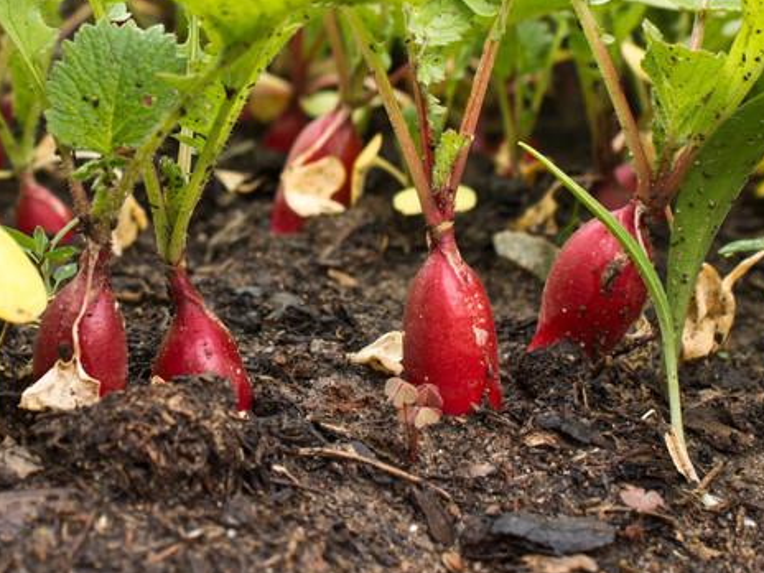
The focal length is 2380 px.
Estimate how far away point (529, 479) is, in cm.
50.8
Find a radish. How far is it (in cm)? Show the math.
Location: (451, 331)
Opposite edges: (435, 234), (465, 414)
Size in pixels = √((465 − 435)² + (414 − 234)²) = 182 px
Real size ≈ 4.0 cm
Distance from the camera = focal length × real size / size in pixels = 2380 × 4.0 / 182 = 52.3 cm
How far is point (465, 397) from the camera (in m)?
0.52
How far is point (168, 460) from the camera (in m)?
0.48
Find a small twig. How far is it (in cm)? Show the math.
Location: (369, 465)
Opposite edges: (298, 447), (448, 494)
Size in pixels = √((448 − 298)² + (494 − 447)²) = 157 px
Real size ≈ 3.3 cm
Distance from the camera = focal length × real size / size in pixels = 2380 × 3.3 / 157 = 50.0 cm
